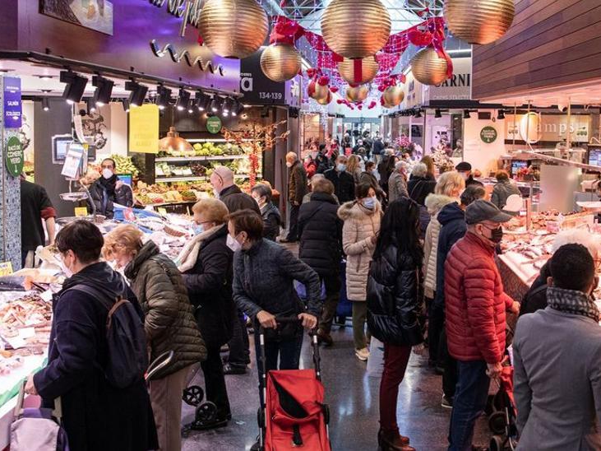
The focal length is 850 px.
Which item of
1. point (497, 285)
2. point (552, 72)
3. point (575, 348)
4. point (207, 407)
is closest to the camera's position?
point (575, 348)

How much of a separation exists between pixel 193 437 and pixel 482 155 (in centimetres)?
1409

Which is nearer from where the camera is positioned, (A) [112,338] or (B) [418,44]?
(A) [112,338]

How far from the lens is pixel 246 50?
590 centimetres

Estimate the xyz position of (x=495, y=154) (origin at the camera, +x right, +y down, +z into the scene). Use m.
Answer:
(4.33, -1.58, 18.85)

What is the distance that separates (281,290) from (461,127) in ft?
55.9

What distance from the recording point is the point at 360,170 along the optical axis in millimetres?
14520

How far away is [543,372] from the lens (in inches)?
133

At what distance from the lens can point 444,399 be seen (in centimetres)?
659

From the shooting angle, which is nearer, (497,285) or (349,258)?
(497,285)

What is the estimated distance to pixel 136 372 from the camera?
157 inches

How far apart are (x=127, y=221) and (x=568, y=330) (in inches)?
275

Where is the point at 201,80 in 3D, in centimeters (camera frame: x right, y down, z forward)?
(-135, -199, 1162)

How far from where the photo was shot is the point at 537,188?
44.9 feet

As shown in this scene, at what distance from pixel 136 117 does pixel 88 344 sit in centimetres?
837

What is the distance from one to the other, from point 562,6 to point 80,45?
4116 millimetres

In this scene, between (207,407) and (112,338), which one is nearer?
(112,338)

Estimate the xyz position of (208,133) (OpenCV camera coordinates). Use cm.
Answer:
(-184, -183, 1690)

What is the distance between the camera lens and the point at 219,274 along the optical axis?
5.74m

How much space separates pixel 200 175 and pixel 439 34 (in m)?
8.29

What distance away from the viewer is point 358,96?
1729 cm

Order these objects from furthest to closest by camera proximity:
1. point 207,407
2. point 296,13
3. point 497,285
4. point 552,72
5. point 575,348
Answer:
point 296,13, point 552,72, point 207,407, point 497,285, point 575,348

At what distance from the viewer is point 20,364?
4.59 m
